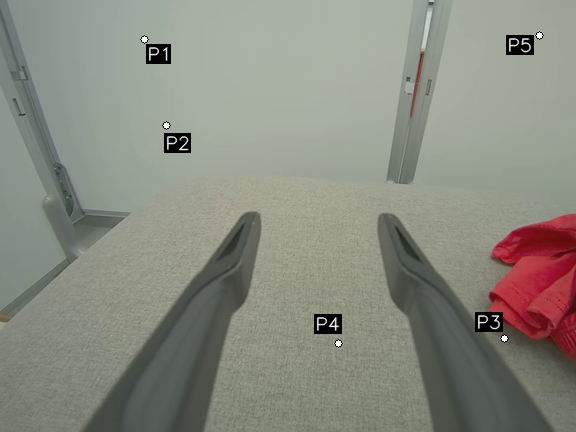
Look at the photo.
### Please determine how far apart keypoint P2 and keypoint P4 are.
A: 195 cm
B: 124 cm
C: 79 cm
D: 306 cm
C: 79 cm

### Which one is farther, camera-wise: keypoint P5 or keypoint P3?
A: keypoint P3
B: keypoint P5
B: keypoint P5

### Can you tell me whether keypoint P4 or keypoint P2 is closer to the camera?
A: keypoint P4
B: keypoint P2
A: keypoint P4

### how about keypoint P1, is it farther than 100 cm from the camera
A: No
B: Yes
A: No

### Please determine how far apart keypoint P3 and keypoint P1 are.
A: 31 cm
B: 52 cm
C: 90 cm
C: 90 cm

